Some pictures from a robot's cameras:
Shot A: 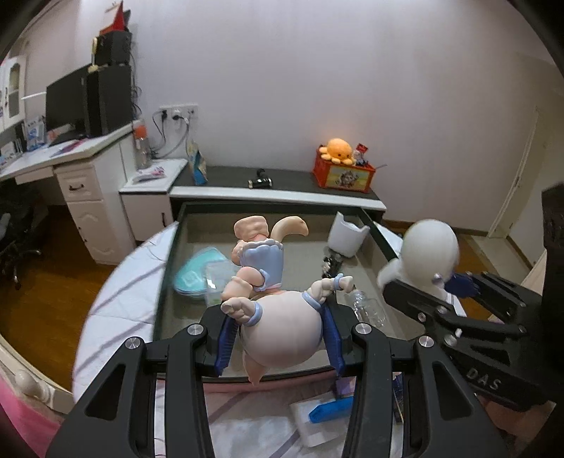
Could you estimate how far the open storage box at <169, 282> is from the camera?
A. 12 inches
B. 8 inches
B
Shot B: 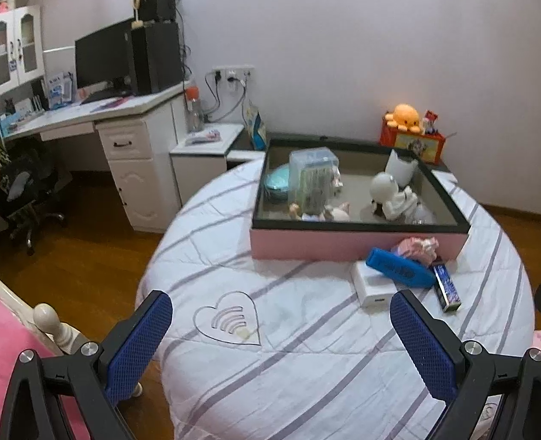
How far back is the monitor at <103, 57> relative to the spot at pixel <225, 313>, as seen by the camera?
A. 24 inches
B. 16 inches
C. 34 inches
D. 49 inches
C
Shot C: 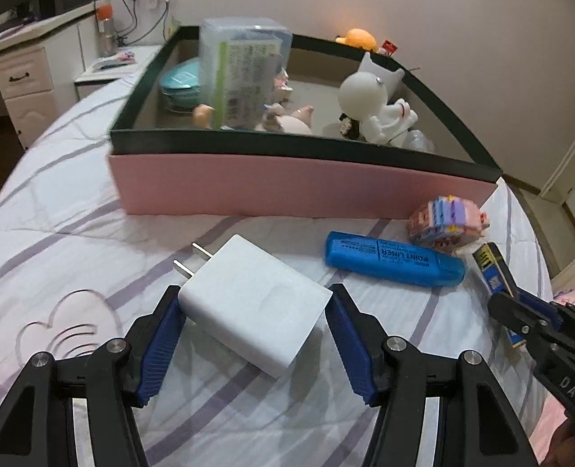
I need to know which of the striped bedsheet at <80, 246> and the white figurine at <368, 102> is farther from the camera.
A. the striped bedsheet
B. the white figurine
B
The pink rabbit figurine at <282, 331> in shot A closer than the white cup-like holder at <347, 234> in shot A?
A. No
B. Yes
B
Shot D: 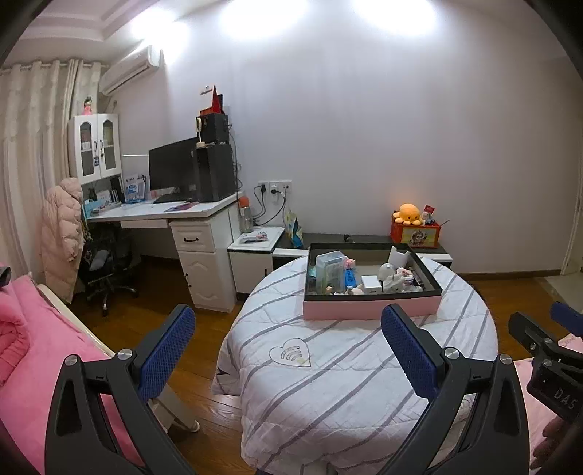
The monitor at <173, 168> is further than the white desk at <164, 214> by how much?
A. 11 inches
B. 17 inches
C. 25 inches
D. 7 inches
A
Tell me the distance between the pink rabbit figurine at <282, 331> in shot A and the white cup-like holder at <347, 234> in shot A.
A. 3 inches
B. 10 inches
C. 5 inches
B
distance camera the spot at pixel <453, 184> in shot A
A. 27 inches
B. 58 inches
B
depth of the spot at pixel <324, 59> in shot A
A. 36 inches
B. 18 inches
A
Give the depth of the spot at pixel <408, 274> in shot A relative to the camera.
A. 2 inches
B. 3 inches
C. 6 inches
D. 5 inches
D
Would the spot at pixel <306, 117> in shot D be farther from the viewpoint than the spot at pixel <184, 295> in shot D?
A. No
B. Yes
A
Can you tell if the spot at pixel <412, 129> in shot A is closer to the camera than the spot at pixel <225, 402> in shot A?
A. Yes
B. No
B
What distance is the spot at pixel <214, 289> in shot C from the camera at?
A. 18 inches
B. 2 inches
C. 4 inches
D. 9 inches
C
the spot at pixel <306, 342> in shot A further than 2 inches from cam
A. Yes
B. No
A
